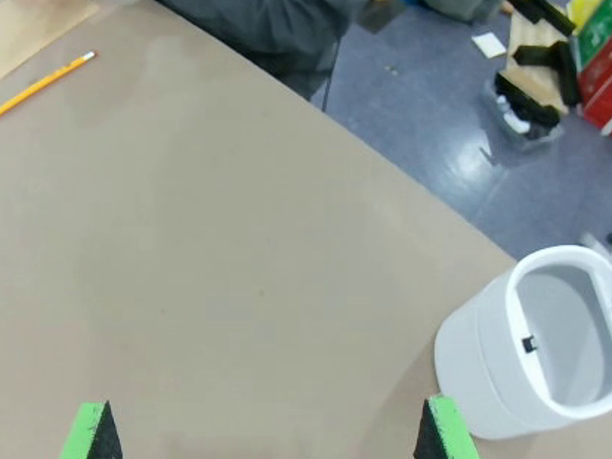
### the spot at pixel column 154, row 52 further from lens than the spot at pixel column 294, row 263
yes

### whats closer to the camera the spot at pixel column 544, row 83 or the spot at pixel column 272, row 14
the spot at pixel column 272, row 14

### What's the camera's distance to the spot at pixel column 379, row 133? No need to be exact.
approximately 1725 mm

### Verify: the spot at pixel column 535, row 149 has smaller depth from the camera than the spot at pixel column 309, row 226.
no

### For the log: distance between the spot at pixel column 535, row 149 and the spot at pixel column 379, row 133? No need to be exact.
approximately 613 mm

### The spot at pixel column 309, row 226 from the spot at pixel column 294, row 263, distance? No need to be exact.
approximately 42 mm

